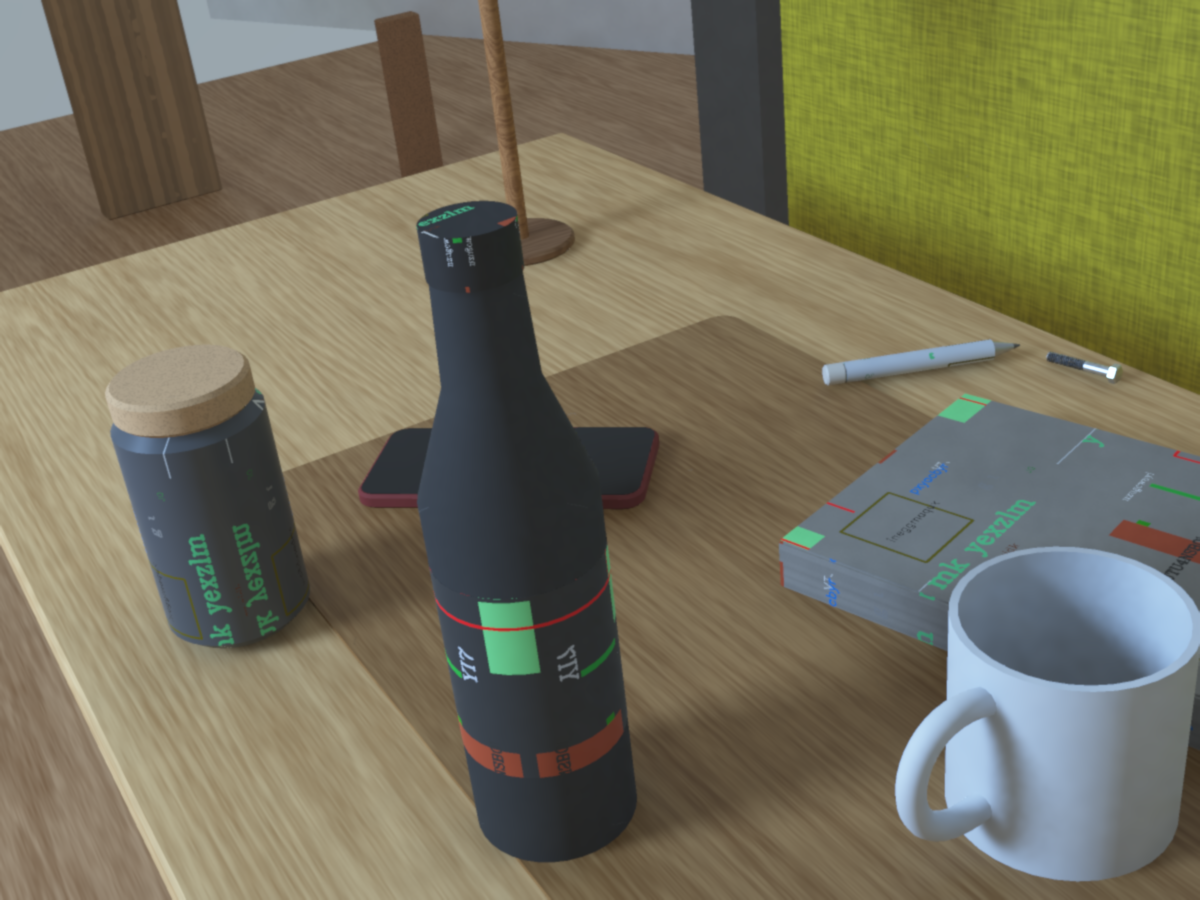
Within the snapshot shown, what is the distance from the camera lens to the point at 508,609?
1.510 ft

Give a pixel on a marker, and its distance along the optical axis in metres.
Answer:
[914, 361], 0.802 metres

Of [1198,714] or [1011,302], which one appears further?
[1011,302]

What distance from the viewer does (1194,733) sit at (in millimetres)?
529

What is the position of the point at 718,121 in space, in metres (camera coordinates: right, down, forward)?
(0.242, -0.672, 2.965)

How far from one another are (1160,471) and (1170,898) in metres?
0.234

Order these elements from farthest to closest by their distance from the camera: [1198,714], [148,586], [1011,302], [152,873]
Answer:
1. [152,873]
2. [1011,302]
3. [148,586]
4. [1198,714]

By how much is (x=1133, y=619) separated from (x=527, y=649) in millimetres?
214

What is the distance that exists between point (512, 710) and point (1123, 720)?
0.194m

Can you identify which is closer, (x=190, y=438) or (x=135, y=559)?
(x=190, y=438)

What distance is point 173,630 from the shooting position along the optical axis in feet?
2.132

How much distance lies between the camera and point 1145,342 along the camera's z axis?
1113 mm

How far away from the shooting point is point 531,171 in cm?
118.6

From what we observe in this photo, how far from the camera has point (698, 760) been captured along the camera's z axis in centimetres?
55.3

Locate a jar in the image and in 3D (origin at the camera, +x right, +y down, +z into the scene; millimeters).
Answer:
(208, 494), at (-163, 19, 603)

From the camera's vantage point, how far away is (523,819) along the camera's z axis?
0.506 meters

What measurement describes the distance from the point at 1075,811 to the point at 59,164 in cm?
424.6

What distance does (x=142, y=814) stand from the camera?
562 millimetres

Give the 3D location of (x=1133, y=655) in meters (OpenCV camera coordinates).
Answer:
(0.189, 0.073, 0.513)
